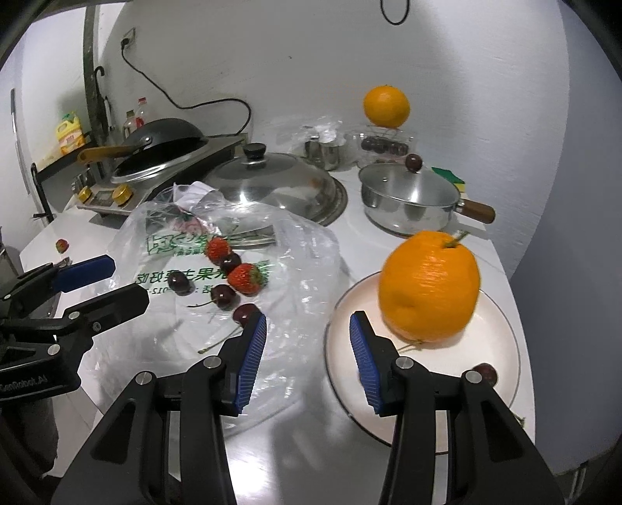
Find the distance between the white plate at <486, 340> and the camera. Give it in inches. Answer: Around 7.0 in.
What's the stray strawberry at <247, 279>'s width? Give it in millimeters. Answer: Around 35 mm.
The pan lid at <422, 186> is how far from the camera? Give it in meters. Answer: Around 0.349 m.
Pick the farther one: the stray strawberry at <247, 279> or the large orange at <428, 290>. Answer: The stray strawberry.
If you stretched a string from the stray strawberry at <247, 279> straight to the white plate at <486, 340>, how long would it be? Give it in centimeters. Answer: Around 25.6 cm.
